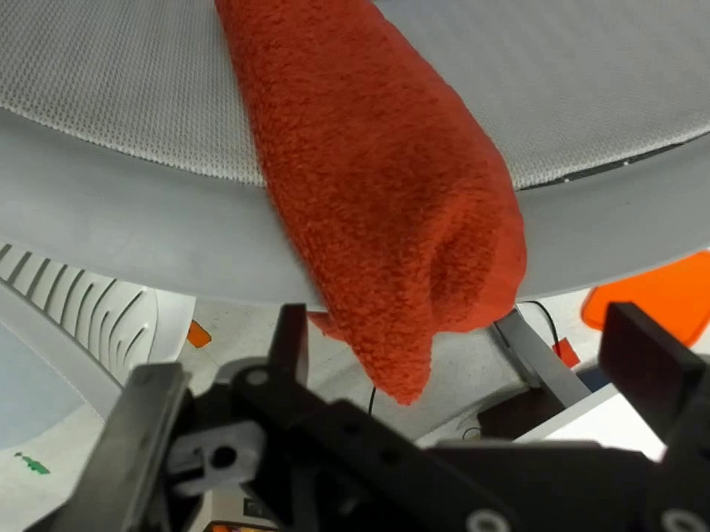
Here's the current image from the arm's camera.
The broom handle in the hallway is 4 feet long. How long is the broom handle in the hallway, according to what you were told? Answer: 4 feet long
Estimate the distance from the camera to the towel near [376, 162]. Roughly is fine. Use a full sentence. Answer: From where the picture was taken, the towel near [376, 162] is about 8 in away.
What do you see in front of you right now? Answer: A fuzzy red-orange cloth hangs over the rim of a grey mesh surface above my black gripper, with a white slotted basket and other items on the floor below.
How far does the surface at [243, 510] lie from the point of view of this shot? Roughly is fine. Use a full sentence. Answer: Seen from the camera, the surface at [243, 510] lies at a depth of 47 in.
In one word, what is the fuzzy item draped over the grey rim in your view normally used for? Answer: Drying
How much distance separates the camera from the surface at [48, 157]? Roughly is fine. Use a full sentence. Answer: In camera coordinates, the surface at [48, 157] has a depth of 8 in.
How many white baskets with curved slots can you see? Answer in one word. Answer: One
